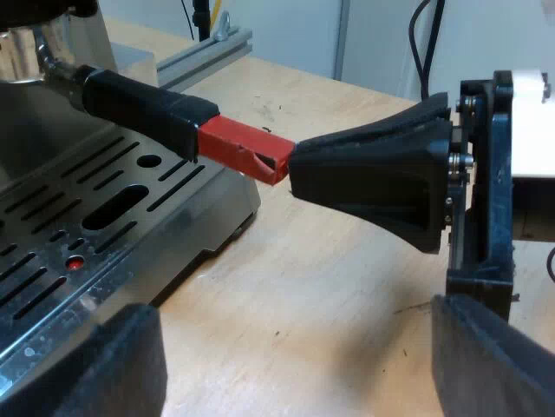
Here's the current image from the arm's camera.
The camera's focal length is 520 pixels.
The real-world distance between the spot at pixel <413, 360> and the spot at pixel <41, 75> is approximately 28.0 centimeters.
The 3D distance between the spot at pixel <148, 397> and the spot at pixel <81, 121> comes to 35.3 centimeters.
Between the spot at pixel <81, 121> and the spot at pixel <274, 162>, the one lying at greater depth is the spot at pixel <81, 121>.
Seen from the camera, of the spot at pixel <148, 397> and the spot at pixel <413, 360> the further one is the spot at pixel <413, 360>.
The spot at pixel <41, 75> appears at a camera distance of 28.4 centimeters.
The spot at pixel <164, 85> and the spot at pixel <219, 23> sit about 16.0 centimeters from each other.
